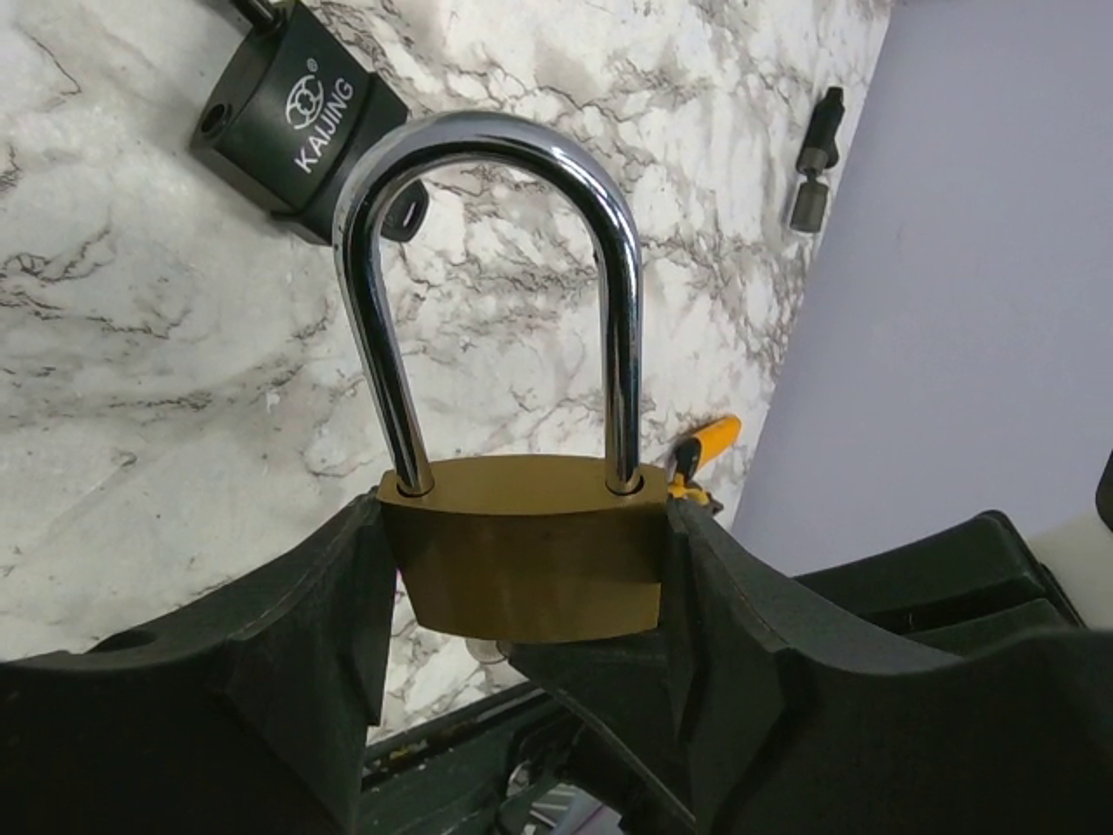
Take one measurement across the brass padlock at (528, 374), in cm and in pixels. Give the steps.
Physical size ≈ 4.5 cm
Edges: (374, 393), (639, 362)
Size in pixels = √((639 - 374)² + (393 - 362)²) = 267 px
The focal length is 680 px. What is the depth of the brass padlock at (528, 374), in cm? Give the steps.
Depth = focal length × physical size / size in pixels = 680 × 4.5 / 267 = 11.5 cm
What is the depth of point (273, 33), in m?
0.194
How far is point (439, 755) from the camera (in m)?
0.412
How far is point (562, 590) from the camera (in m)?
0.129
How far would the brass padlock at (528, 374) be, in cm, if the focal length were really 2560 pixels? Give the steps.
Depth = focal length × physical size / size in pixels = 2560 × 4.5 / 267 = 43.1 cm
